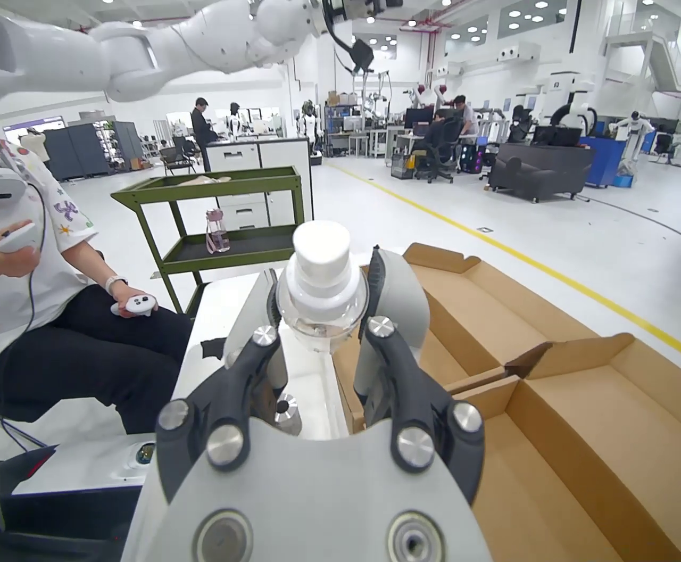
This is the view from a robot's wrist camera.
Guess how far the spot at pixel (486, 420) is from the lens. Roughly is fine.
~0.3m
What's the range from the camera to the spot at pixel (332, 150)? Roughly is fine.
~6.0m
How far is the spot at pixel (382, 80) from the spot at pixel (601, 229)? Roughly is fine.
~5.2m
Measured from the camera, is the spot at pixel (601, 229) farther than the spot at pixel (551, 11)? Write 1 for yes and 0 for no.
0
